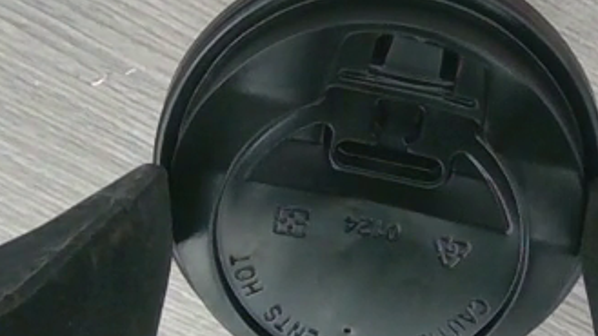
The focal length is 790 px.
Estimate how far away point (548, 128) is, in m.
0.137
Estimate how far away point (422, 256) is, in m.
0.145
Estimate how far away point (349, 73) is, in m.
0.136
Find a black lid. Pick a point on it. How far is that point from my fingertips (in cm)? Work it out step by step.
Where the fingertips would meet: pixel (376, 192), depth ≈ 14.9 cm
Black lid: pixel (382, 140), depth ≈ 13.8 cm
Ahead = object depth - fingertip depth = 13.8 - 14.9 = -1.1 cm
Right of the fingertips ≈ 0.1 cm
Down from the fingertips ≈ -1.0 cm
Distance = √(ahead² + right² + down²) = √((-1.1)² + 0.1² + (-1.0)²) = 1.5 cm
